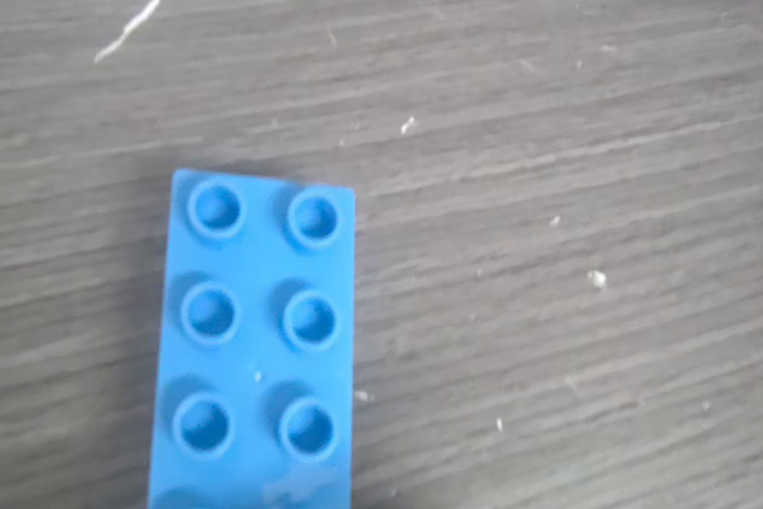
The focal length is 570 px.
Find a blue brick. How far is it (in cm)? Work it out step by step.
Location: (253, 400)
Endpoints: (158, 384), (352, 393)
Span in the image = sqrt((352 - 158)^2 + (393 - 384)^2) = 194 px
Physical span ≈ 3.1 cm
Distance = focal length * physical span / span in the image = 570 * 3.1 / 194 = 9.1 cm
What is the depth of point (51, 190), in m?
0.110
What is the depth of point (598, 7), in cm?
14.3
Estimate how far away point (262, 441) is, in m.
0.091
